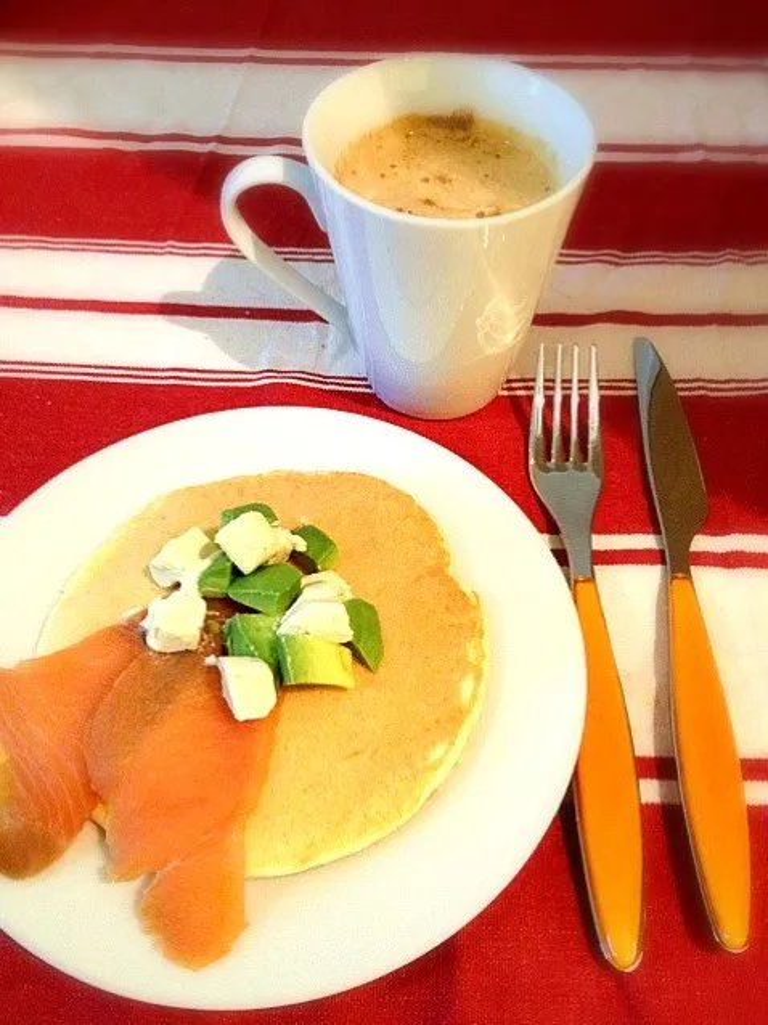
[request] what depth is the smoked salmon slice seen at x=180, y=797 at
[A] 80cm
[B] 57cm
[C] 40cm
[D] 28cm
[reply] [C] 40cm
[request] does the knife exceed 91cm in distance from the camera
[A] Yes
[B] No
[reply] [B] No
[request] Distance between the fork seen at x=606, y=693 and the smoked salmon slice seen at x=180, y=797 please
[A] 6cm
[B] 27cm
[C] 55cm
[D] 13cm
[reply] [D] 13cm
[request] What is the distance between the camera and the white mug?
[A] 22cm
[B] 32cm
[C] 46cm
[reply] [C] 46cm
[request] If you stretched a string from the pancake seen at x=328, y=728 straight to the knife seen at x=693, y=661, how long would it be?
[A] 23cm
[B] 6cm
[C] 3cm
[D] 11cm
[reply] [D] 11cm
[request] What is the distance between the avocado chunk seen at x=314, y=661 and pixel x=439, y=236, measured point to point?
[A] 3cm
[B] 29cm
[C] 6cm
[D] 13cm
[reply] [D] 13cm
